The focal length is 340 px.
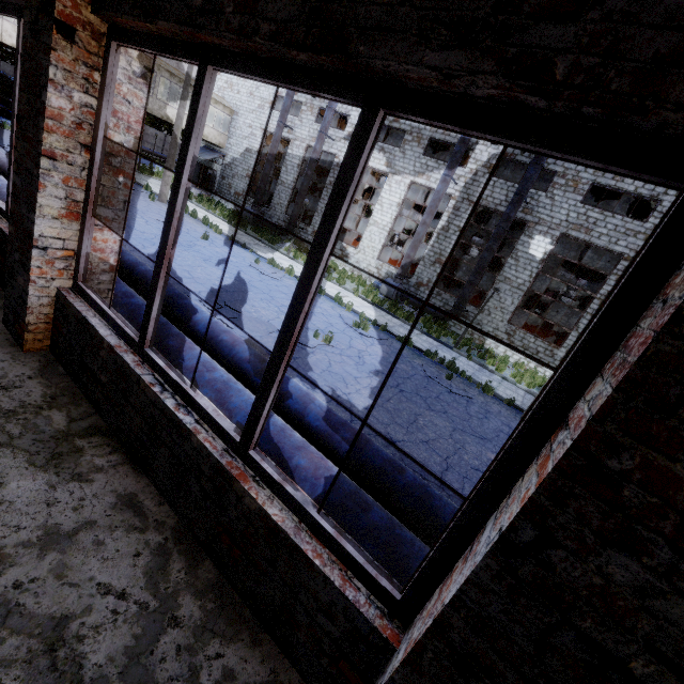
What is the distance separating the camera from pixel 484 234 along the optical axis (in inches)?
1380

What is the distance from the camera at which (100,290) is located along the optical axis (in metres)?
3.56

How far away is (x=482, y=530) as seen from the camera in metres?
1.41

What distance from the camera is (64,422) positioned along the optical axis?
9.12ft

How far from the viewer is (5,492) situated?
2.16m

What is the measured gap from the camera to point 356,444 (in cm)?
403

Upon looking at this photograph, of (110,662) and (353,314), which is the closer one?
(110,662)

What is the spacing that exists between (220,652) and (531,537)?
1859mm

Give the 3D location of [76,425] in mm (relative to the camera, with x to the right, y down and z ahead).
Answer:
(-2172, 686, 2797)

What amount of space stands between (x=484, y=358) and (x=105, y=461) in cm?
1656

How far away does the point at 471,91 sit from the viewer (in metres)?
1.26

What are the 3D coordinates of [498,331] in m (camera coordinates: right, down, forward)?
(8.76, -0.57, 19.14)

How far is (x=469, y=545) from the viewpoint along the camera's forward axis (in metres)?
1.47

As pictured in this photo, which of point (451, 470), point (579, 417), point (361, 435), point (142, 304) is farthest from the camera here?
point (451, 470)

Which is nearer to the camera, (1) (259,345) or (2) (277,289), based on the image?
(1) (259,345)

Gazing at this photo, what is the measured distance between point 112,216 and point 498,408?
11.2m

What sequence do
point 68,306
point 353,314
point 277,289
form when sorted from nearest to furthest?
point 68,306, point 277,289, point 353,314

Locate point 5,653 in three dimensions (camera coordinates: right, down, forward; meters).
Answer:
(-1.54, 1.43, 1.57)

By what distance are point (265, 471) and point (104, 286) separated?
284 cm

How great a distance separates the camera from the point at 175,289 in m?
5.96

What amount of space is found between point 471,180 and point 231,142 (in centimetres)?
2083

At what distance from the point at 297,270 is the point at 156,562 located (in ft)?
55.3
